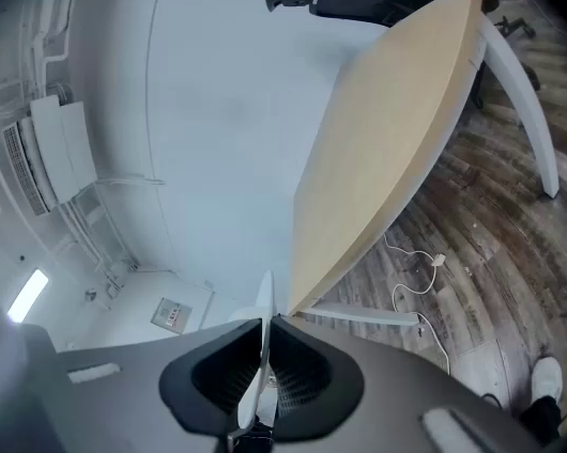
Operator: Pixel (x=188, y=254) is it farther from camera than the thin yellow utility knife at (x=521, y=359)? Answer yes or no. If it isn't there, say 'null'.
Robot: null
